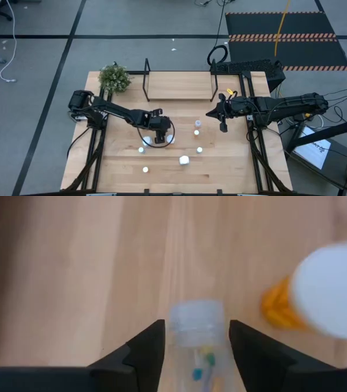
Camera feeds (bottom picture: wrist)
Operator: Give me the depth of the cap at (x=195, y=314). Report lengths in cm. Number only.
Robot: 15.2
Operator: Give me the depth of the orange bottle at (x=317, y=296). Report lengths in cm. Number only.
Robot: 8.1
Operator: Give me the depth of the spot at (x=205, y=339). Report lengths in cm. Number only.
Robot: 14.7
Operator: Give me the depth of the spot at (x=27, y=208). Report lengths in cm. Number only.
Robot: 19.7
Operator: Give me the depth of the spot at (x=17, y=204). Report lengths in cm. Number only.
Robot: 20.0
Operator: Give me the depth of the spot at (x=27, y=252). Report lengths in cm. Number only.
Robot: 18.7
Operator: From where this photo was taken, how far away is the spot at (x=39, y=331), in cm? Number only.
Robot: 16.9
